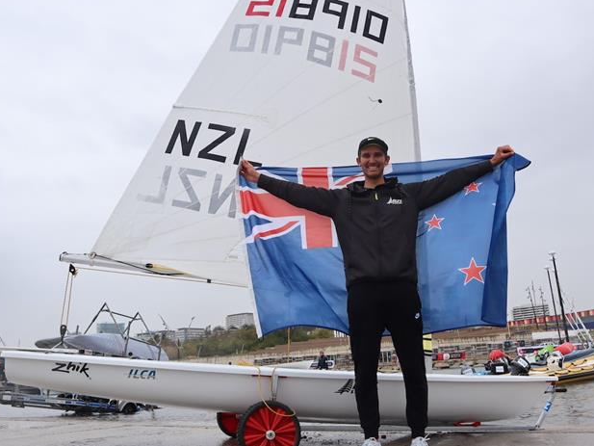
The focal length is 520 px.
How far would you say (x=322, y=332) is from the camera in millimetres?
35309

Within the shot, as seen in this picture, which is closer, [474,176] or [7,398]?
[474,176]

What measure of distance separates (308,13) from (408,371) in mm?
5074

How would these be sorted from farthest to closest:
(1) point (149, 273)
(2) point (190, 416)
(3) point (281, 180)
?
(2) point (190, 416)
(1) point (149, 273)
(3) point (281, 180)

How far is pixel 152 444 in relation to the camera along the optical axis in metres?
4.39

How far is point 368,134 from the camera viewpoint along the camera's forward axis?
6.05m

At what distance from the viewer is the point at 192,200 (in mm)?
5846

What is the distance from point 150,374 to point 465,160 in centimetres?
285

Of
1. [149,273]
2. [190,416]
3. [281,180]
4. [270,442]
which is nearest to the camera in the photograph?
[270,442]

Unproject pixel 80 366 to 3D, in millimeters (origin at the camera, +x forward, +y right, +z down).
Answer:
(3661, -1512, 1003)

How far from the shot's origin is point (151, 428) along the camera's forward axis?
5.85m

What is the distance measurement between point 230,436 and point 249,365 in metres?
1.36

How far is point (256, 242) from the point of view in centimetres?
402

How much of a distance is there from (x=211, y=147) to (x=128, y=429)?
3315mm

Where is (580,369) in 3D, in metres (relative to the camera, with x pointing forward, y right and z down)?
(20.56, 11.49, 5.94)

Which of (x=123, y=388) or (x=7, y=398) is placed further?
(x=7, y=398)

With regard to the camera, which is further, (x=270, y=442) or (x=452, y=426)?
(x=452, y=426)

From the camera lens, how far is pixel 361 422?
10.0 ft

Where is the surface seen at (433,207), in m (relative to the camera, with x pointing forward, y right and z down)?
(3.98, 1.06, -0.12)

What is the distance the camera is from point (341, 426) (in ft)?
12.6

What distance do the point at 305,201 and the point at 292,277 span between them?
67 cm

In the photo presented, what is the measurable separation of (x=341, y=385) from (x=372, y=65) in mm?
4150

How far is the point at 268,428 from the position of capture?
10.6ft
